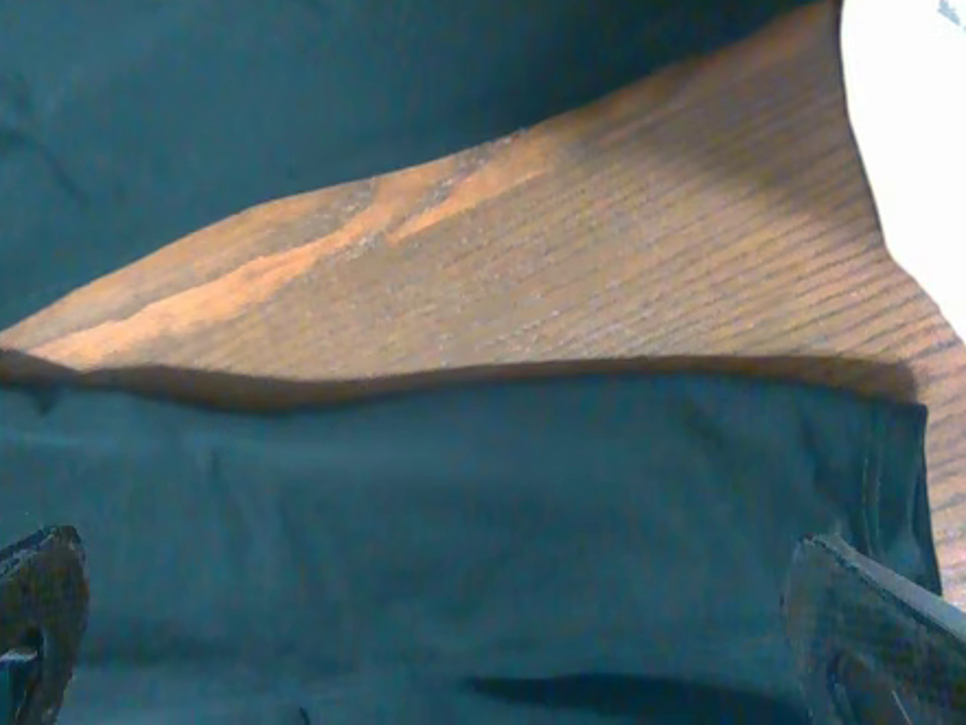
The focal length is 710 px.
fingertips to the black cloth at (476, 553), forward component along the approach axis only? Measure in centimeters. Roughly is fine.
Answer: 11 cm.
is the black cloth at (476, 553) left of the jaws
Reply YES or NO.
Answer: NO.
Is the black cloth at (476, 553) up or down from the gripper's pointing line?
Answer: Down.
